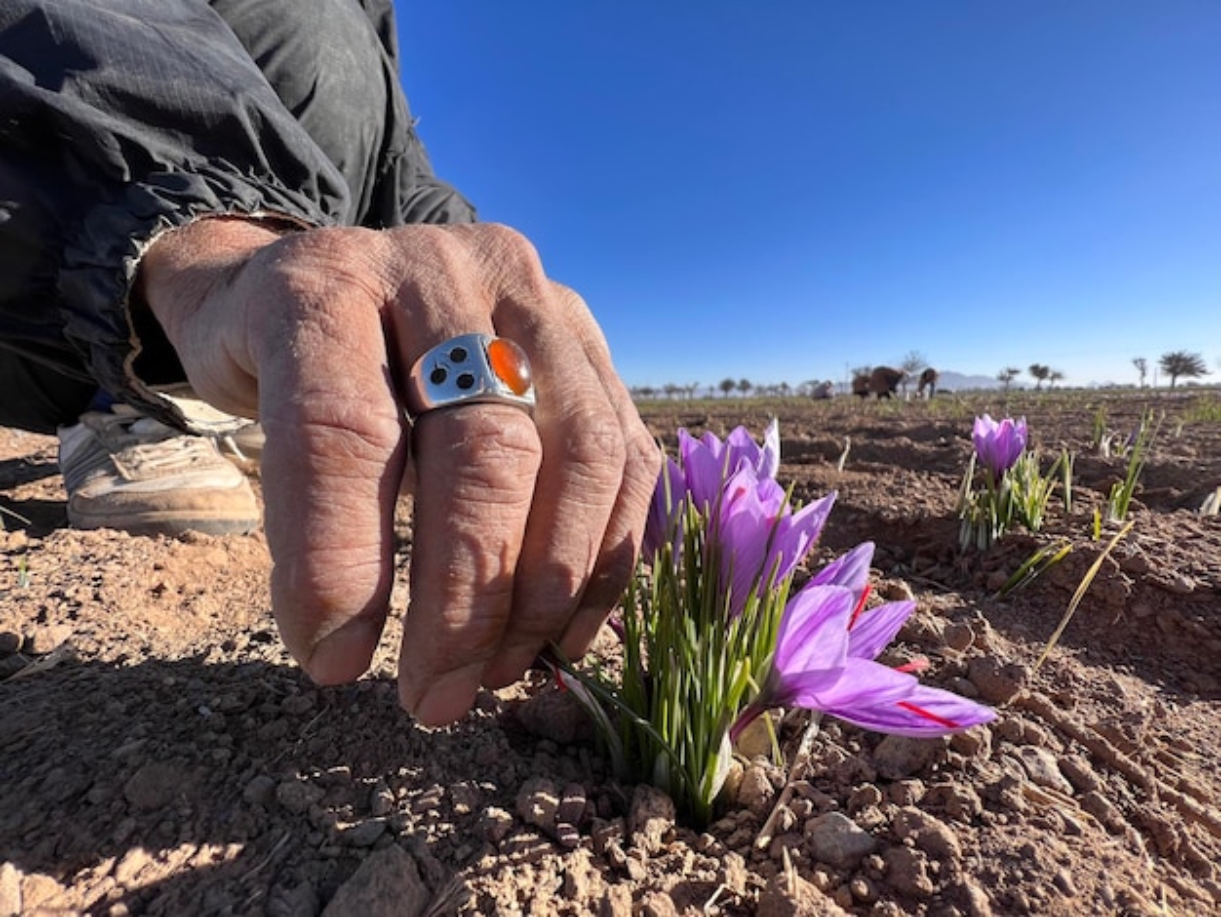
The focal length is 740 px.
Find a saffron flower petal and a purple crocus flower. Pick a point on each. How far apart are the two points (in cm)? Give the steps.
Saffron flower petal: at (917, 713), depth ~ 13.8 cm
Purple crocus flower: at (851, 664), depth ~ 14.5 cm
Difference across the image ~ 1.3 cm
Depth difference = 14.5 - 13.8 = 0.7 cm
Distance = sqrt(difference across the image**2 + depth difference**2) = sqrt(1.3**2 + 0.7**2) = 1.5 cm
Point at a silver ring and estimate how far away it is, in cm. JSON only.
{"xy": [471, 375], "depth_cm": 13.6}
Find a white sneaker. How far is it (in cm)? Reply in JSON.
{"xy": [151, 478], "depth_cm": 39.2}
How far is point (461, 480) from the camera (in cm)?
13.6
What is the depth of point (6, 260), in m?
0.203
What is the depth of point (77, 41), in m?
0.195
